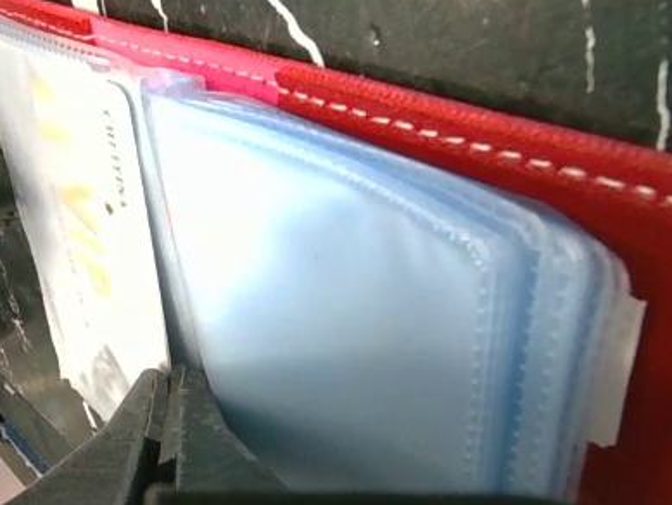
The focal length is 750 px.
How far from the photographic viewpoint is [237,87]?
0.099 m

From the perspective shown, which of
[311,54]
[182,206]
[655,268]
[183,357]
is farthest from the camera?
[183,357]

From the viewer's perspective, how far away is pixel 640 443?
77mm

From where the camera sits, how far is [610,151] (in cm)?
6.8

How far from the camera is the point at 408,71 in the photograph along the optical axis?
0.082 meters

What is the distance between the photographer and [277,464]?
0.408 feet

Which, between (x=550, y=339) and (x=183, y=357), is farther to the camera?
(x=183, y=357)

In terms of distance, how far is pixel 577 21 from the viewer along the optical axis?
6.7 centimetres

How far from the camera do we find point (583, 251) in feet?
0.225

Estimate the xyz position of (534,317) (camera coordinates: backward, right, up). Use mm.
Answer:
(-74, 18, -6)

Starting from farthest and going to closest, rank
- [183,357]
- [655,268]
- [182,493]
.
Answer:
[183,357], [655,268], [182,493]

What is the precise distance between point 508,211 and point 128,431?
59mm

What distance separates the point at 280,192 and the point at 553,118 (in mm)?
34

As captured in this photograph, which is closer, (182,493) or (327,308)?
(182,493)

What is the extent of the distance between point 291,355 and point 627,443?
1.79 inches

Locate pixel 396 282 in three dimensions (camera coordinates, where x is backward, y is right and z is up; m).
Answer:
(-0.086, 0.006, -0.003)

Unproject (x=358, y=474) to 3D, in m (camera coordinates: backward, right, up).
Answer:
(-0.108, 0.003, -0.032)

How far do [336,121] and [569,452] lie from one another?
0.142 feet

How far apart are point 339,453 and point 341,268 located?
3.2 centimetres

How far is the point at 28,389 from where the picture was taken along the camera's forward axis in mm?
290

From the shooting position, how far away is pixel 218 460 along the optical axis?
91 millimetres

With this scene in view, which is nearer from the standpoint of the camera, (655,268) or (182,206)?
(655,268)
